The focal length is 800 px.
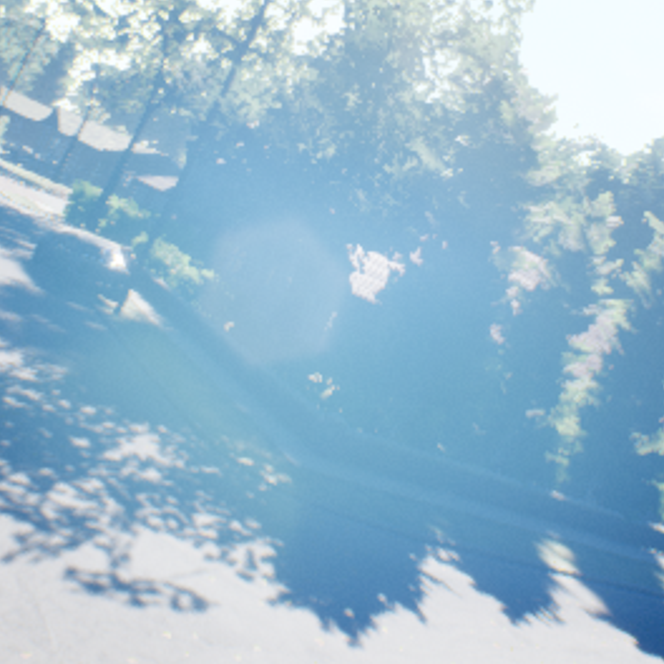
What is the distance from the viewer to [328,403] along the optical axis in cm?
2190

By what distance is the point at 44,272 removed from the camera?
27.0m

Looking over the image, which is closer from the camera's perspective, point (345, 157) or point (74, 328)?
point (74, 328)

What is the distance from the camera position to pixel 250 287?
44920 millimetres

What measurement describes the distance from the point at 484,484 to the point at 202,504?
35.4ft

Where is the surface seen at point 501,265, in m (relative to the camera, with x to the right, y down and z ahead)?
(4.78, -1.96, 22.43)

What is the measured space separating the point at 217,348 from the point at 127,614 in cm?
1610

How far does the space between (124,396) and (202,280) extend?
13.2 meters

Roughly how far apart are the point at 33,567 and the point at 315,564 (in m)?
4.79

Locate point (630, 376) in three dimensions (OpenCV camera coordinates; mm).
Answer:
(9708, 1253, 26550)

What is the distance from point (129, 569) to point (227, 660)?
67.5 inches

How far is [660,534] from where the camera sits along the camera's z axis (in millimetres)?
26780

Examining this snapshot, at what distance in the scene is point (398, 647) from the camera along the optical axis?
11783mm

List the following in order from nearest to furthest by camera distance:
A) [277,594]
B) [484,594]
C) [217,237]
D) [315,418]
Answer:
[277,594]
[484,594]
[315,418]
[217,237]

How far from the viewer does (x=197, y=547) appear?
1196cm

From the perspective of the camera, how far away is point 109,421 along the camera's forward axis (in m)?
15.4

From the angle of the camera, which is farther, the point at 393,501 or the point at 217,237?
the point at 217,237

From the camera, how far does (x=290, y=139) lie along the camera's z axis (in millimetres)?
24818

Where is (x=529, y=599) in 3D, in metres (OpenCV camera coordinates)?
(3.77, 4.81, 16.45)

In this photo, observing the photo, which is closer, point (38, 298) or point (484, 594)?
point (484, 594)

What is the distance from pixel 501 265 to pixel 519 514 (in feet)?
21.7

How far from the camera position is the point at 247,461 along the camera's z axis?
16494 mm

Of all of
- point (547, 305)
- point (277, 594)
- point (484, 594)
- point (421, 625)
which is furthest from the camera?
point (547, 305)
